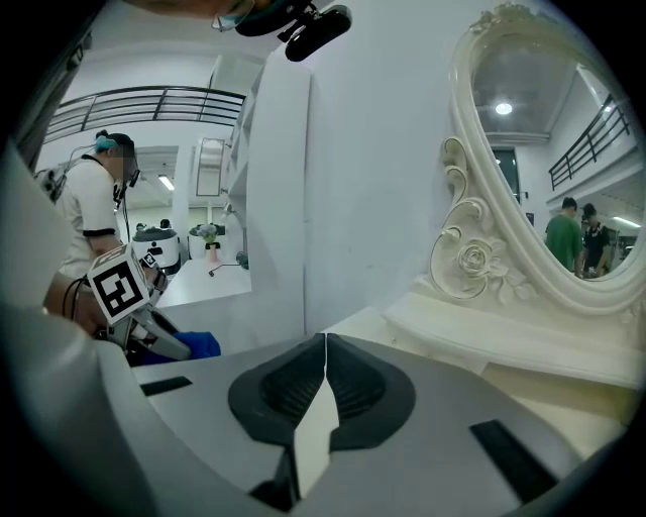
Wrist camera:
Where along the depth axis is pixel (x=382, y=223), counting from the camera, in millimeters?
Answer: The depth is 396 mm.
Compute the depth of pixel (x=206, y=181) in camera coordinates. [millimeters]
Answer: 1064 mm or so.
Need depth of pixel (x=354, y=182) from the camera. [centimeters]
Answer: About 44.7 cm.
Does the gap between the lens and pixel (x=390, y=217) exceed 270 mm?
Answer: Yes
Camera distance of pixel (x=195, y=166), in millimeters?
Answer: Roughly 967 mm.
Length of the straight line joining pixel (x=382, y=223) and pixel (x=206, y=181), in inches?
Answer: About 59.2 in, straight-line.
